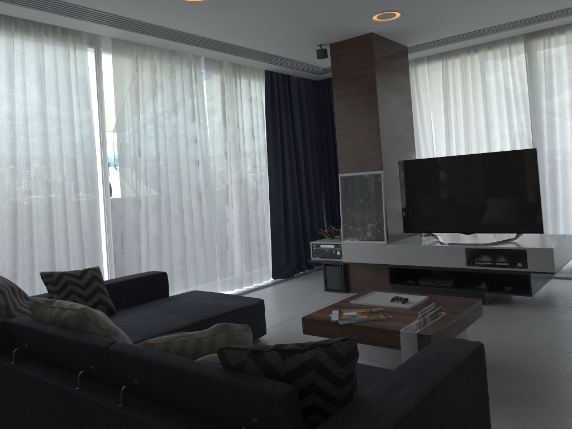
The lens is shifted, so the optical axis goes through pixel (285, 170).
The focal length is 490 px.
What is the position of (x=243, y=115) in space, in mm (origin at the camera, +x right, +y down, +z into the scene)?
(-496, -642, 5803)

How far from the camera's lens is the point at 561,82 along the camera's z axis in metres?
5.09

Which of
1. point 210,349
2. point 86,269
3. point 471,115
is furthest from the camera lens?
point 471,115

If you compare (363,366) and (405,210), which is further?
(405,210)

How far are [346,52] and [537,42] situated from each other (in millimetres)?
2075

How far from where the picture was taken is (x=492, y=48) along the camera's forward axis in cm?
556

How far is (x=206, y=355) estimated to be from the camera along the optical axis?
1610mm

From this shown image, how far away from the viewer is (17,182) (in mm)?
3748

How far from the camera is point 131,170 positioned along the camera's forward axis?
453 centimetres

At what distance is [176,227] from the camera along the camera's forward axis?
4893 millimetres

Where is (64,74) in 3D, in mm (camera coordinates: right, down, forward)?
(-1851, -801, 4123)

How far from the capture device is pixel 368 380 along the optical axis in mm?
1991

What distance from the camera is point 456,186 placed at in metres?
4.46

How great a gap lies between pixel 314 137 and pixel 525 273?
3.47m

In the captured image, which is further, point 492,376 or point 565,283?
point 565,283

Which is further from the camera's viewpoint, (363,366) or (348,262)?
(348,262)

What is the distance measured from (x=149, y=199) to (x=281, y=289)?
5.76 ft

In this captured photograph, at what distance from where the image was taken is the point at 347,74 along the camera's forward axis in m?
4.97

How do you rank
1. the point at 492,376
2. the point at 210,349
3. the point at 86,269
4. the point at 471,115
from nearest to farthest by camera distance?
1. the point at 210,349
2. the point at 492,376
3. the point at 86,269
4. the point at 471,115

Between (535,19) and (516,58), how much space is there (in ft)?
2.26

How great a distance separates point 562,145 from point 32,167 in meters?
5.01

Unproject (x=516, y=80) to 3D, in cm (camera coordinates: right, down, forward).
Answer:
(252, -98, 539)

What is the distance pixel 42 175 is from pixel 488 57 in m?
4.73
